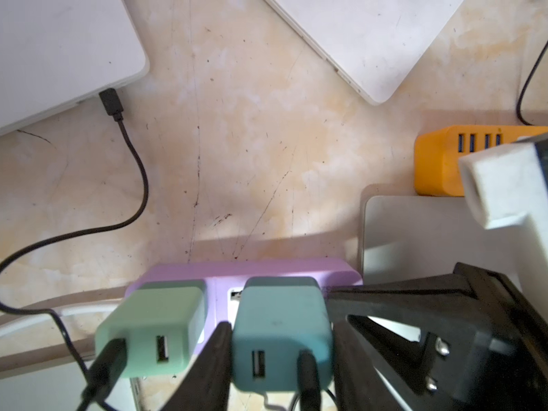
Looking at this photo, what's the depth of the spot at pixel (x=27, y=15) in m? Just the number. 0.147
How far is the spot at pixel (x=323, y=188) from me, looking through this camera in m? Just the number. 0.188
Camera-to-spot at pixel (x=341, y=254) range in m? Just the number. 0.193
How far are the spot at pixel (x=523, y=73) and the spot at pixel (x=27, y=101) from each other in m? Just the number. 0.388
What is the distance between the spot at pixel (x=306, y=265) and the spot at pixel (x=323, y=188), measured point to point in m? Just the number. 0.059
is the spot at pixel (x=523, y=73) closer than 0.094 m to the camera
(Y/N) N
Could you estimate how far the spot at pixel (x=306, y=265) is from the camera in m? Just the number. 0.174
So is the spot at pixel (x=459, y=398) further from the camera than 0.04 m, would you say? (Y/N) Y
